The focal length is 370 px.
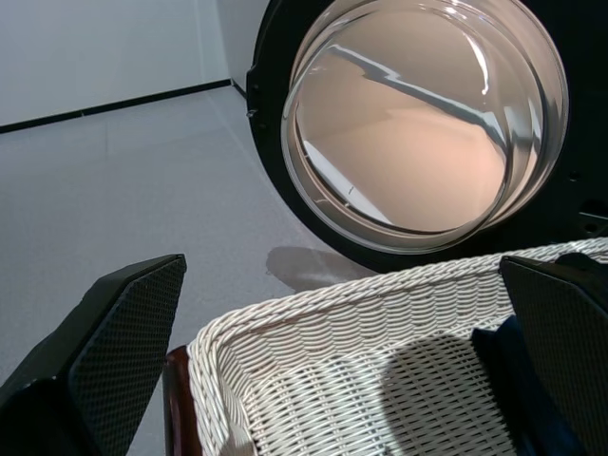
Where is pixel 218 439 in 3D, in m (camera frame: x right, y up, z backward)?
(-0.048, -0.118, -0.210)

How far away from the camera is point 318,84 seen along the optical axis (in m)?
0.39

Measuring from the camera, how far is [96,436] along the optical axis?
6.9cm

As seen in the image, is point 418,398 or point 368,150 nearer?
point 418,398

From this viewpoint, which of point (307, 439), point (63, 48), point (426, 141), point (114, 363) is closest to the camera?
point (114, 363)

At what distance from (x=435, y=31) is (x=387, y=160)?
13.2cm

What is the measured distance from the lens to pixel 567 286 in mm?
78

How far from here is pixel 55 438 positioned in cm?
6.4

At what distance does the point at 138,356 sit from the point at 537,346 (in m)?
0.10

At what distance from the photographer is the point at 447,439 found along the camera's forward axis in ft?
0.89

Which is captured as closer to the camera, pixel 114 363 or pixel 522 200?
pixel 114 363

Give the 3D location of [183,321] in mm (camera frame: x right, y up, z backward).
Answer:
(-243, -184, -760)

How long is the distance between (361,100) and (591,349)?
34.6 centimetres

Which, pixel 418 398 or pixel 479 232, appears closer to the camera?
pixel 418 398

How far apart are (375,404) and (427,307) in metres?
0.10

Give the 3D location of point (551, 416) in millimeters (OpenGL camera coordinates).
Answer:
(168, -126, -251)

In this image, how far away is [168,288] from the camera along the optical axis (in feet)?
0.33

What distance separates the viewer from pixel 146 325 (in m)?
0.09

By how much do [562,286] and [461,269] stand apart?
0.27m

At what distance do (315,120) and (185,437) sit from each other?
324mm

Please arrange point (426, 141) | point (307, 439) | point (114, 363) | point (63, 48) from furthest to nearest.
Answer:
point (63, 48), point (426, 141), point (307, 439), point (114, 363)

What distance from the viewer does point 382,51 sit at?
34.5 cm

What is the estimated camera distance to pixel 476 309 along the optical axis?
34.2 cm
